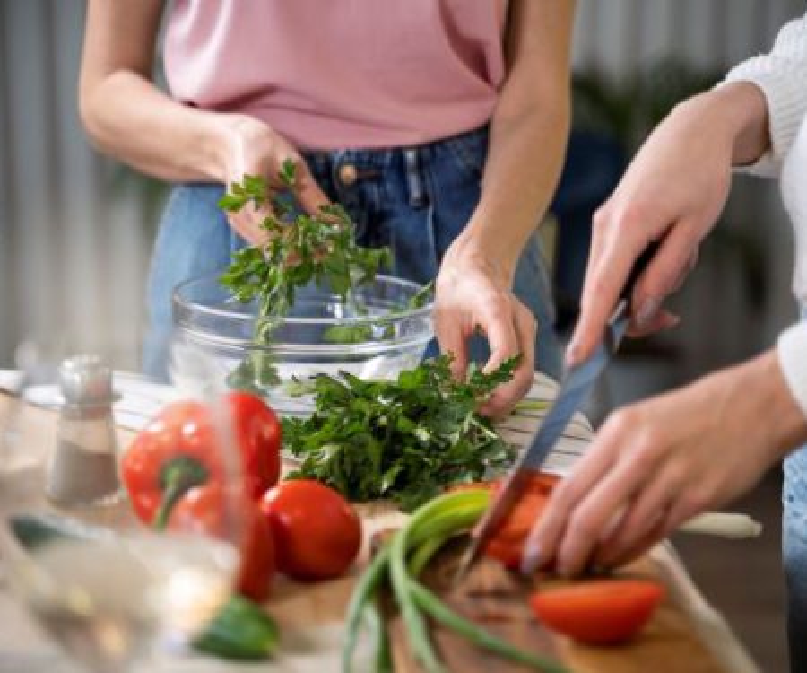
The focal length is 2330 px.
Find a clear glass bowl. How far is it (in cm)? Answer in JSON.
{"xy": [307, 334], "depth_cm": 182.3}
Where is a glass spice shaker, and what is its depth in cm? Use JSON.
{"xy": [85, 437], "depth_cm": 144.2}
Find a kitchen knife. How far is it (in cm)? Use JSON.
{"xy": [555, 420], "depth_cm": 155.8}
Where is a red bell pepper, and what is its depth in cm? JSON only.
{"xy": [198, 454], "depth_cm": 138.1}
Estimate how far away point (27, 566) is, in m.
1.29
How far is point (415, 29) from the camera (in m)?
2.15
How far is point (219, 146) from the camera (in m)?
2.07
